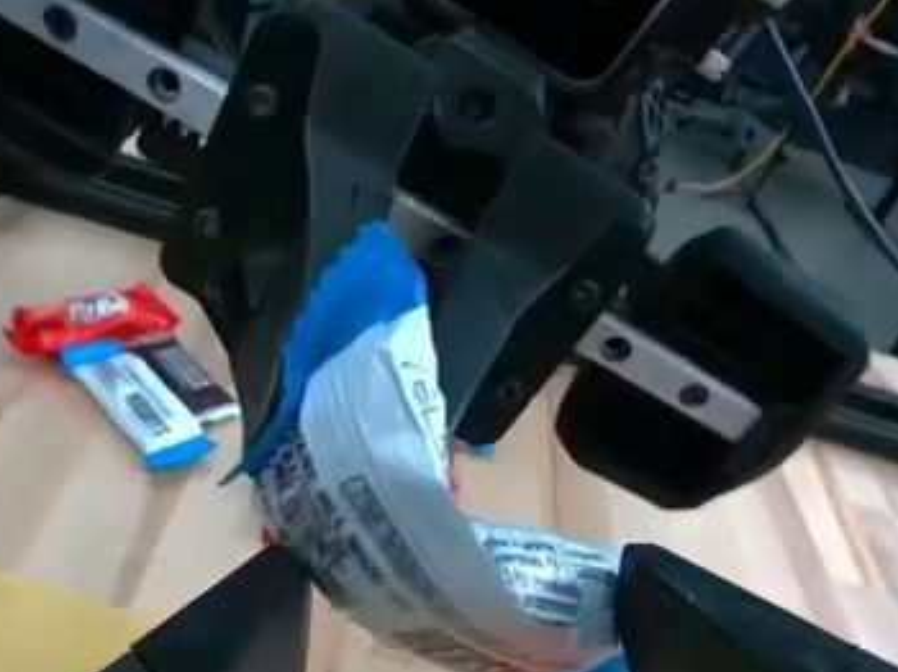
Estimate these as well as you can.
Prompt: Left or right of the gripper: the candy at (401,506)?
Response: left

